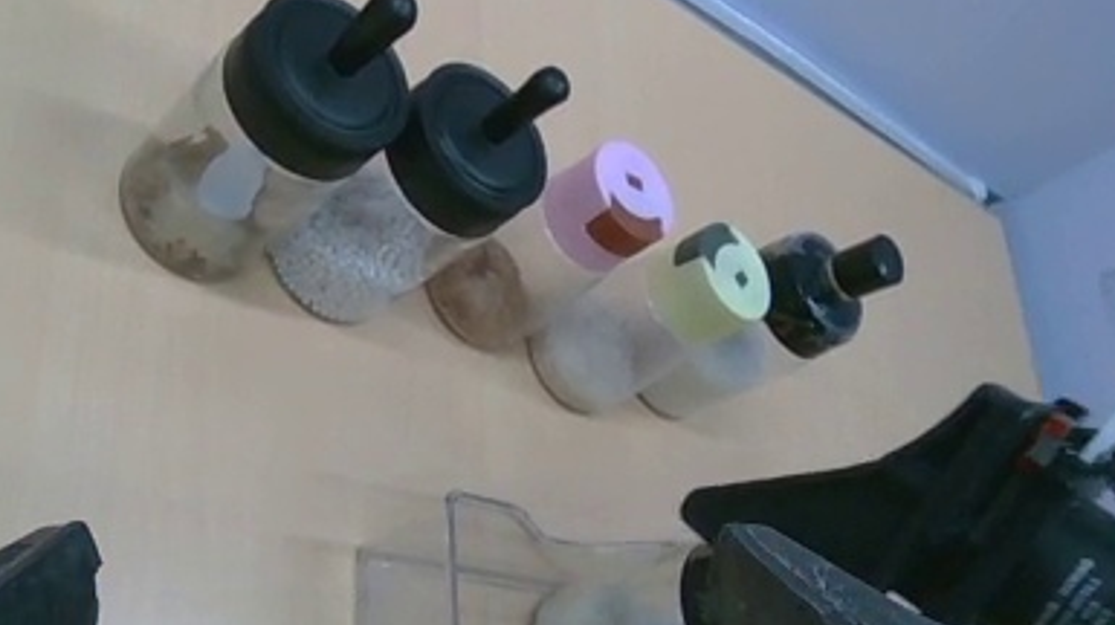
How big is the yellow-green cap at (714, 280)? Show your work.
Actual size: about 5.5 cm
Edges: (654, 311), (760, 257)
Size in the image = sqrt((760 - 654)^2 + (311 - 257)^2) = 119 px
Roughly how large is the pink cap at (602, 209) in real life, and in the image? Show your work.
Actual size: about 5.4 cm
Edges: (554, 240), (659, 174)
Size in the image = sqrt((659 - 554)^2 + (240 - 174)^2) = 124 px
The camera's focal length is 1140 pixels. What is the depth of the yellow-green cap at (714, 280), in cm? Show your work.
Distance from the camera = focal length * actual size / size in the image = 1140 * 5.5 / 119 = 52.7 cm
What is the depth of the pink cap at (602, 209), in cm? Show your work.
Distance from the camera = focal length * actual size / size in the image = 1140 * 5.4 / 124 = 49.6 cm
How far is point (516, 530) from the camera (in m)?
0.516
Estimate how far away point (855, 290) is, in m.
0.526
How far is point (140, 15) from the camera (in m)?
0.478
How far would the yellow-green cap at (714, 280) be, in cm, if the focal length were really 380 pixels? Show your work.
Distance from the camera = focal length * actual size / size in the image = 380 * 5.5 / 119 = 17.6 cm
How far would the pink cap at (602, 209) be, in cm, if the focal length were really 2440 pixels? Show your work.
Distance from the camera = focal length * actual size / size in the image = 2440 * 5.4 / 124 = 106.3 cm
